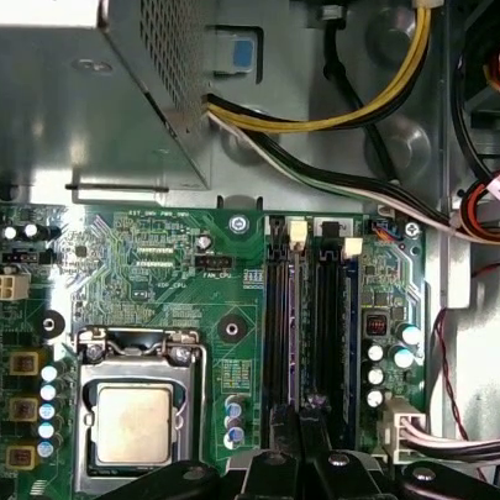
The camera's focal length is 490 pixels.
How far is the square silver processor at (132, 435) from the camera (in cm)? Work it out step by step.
Actual size ≈ 3.3 cm
Endpoints: (132, 383), (132, 466)
Size in pixels = 466 - 383 = 83 px
Distance from the camera = focal length * actual size / size in pixels = 490 * 3.3 / 83 = 19.5 cm
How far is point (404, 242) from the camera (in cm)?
20.9
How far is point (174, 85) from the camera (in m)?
0.122
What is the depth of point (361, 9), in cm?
22.5
